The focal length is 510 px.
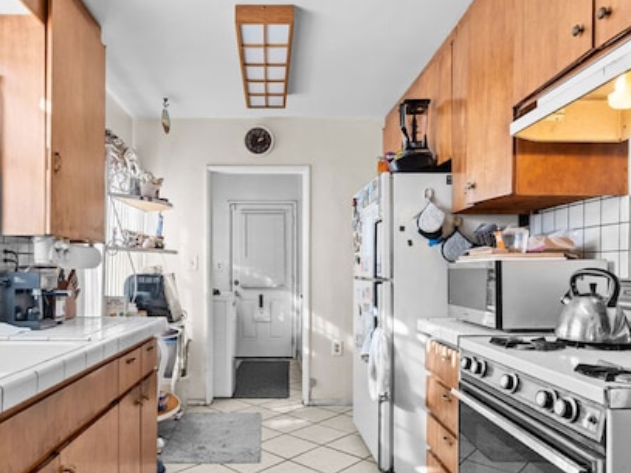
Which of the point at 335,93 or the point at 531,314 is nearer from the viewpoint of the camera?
the point at 531,314

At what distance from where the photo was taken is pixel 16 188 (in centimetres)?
193

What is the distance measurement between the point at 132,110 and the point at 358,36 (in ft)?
6.56

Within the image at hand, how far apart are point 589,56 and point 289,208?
180 inches

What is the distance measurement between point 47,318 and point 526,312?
204 centimetres

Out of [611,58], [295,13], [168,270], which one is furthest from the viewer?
[168,270]

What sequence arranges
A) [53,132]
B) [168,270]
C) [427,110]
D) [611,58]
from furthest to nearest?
[168,270] → [427,110] → [53,132] → [611,58]

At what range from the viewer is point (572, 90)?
60.5 inches

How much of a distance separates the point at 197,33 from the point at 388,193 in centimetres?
130

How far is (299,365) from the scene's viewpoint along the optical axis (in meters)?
5.70

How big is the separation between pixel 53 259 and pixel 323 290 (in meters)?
2.37

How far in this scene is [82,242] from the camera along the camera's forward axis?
8.25 ft

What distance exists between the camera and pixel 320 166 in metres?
4.19

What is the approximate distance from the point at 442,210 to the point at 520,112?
79 centimetres

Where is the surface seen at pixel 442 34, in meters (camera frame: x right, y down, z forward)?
(0.65, -1.05, 2.79)

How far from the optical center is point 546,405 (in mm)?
1264

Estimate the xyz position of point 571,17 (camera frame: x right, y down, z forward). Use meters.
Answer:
(0.79, -0.68, 1.71)

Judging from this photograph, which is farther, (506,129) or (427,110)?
(427,110)

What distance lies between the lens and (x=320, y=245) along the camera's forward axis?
4.13m

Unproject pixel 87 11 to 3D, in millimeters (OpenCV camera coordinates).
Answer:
(-1082, -1061, 2357)

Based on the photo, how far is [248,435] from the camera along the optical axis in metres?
3.30

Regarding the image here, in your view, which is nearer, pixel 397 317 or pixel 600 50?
pixel 600 50

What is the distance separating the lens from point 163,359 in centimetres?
321
